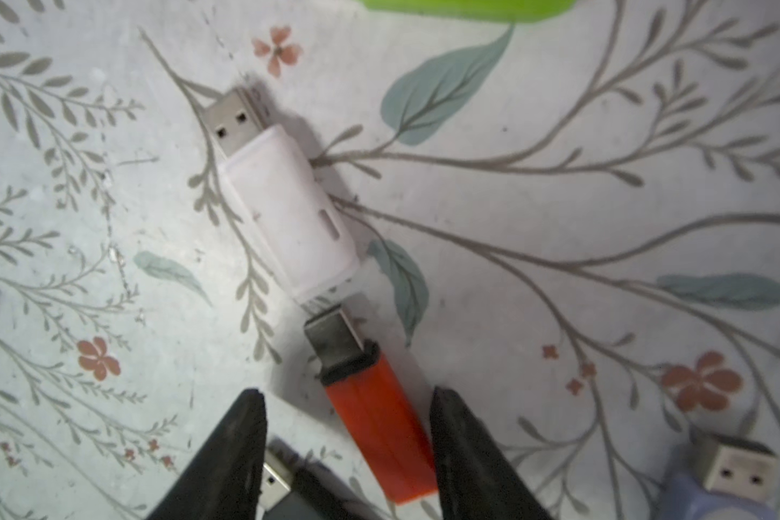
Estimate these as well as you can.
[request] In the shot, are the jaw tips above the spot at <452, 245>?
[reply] no
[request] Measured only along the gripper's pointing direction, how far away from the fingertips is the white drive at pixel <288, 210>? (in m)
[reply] 0.013 m
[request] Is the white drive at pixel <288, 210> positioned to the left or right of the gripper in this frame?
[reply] left
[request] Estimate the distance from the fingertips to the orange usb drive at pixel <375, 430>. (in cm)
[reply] 0.8 cm
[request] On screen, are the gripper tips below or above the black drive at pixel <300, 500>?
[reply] above
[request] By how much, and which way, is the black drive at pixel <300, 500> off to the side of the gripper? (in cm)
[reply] 1.4 cm to the left
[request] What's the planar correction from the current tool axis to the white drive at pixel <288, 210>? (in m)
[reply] 0.015 m to the left / 0.049 m up
